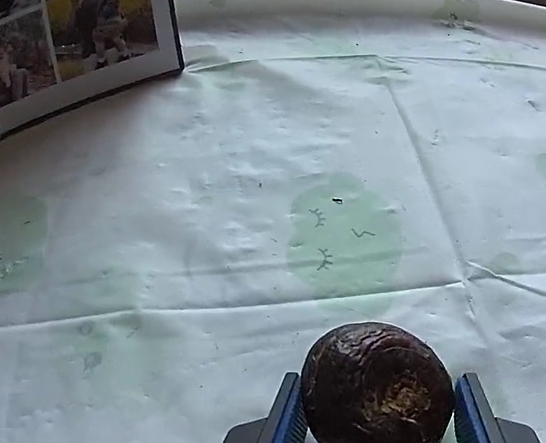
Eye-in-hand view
Operator: what is distance of pixel (155, 33) to the camera
I need it in m.
Robot: 0.277
Operator: Which one is closer up, pixel (375, 371) or pixel (529, 362)?
Robot: pixel (375, 371)
Operator: pixel (20, 301) further than 0.4 metres from cam
Reply YES or NO.
Robot: NO
Operator: camera to pixel (155, 166) distance pls
I need it in m.
Robot: 0.216
